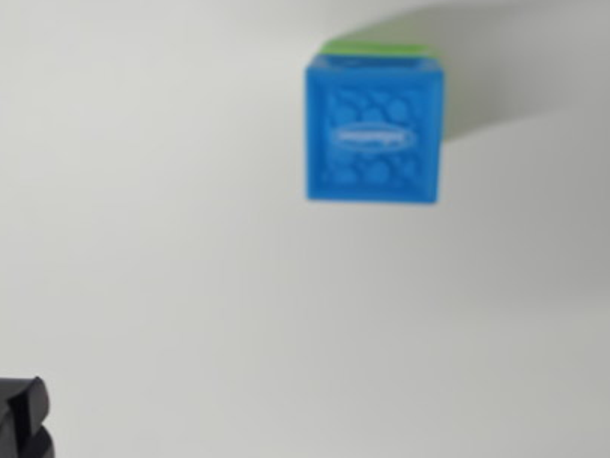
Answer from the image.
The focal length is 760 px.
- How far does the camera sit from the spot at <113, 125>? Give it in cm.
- 41.7 cm
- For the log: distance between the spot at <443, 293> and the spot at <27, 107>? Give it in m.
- 0.248 m
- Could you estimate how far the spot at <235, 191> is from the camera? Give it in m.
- 0.421 m
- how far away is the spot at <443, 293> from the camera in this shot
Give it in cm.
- 42.9 cm
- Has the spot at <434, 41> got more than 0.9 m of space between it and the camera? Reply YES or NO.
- NO
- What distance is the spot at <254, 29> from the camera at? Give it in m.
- 0.392 m
